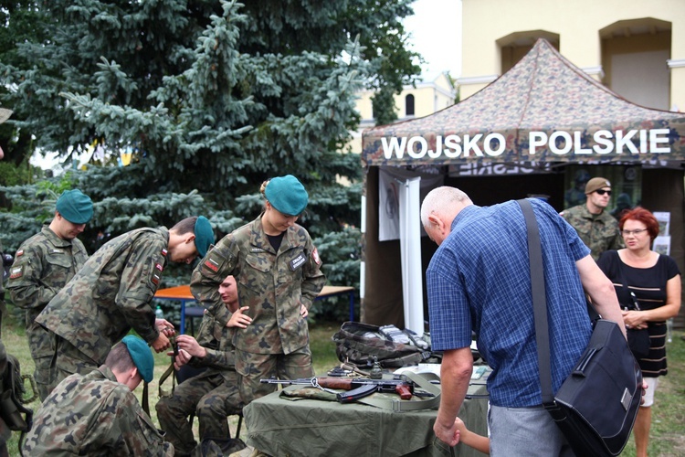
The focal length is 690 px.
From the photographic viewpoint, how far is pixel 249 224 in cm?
414

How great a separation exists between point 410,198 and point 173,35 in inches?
182

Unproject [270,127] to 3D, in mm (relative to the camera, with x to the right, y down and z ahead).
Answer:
(-960, -1351, 9195)

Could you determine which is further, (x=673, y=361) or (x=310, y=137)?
(x=310, y=137)

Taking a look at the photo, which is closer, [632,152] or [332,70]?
[632,152]

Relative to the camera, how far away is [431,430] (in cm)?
296

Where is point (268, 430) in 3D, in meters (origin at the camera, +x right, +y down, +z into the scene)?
(-0.34, 0.92, 3.14)

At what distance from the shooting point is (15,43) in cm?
1166

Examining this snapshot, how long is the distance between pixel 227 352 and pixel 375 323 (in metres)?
3.48

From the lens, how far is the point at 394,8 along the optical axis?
10688 millimetres

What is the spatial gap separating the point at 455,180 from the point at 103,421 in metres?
7.68

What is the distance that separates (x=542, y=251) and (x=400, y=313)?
5.99 metres

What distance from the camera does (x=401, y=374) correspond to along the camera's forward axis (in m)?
3.50

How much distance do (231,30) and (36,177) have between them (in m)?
9.27

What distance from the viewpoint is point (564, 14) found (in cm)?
1543

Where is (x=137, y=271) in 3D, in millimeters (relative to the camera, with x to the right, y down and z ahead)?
(-1059, 219, 3547)

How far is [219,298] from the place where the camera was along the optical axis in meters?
4.10

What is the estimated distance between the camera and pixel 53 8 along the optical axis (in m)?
9.35

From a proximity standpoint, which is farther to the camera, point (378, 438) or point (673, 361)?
point (673, 361)

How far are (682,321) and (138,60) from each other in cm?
825

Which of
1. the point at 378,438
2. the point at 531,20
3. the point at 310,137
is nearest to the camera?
the point at 378,438

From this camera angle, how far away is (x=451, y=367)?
93.9 inches

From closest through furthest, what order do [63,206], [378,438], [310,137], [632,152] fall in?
[378,438], [63,206], [632,152], [310,137]
